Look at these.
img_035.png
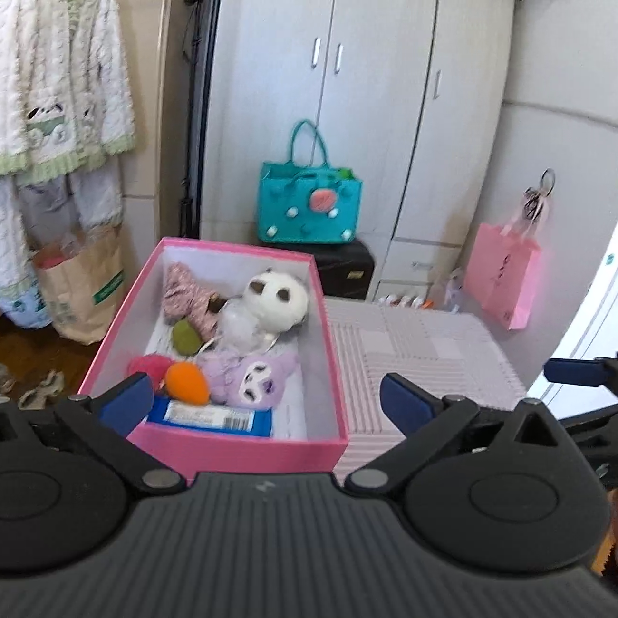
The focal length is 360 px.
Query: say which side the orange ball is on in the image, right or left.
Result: left
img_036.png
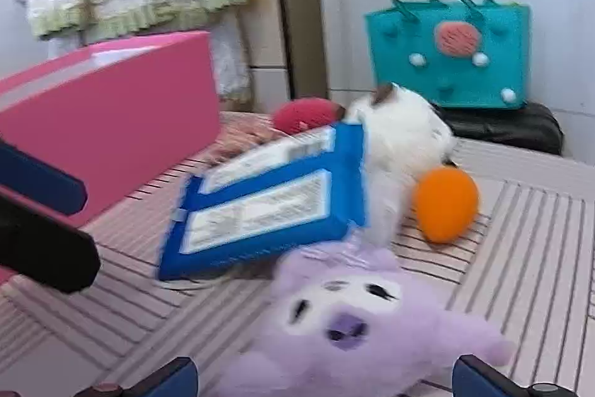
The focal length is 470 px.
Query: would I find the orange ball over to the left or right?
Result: right
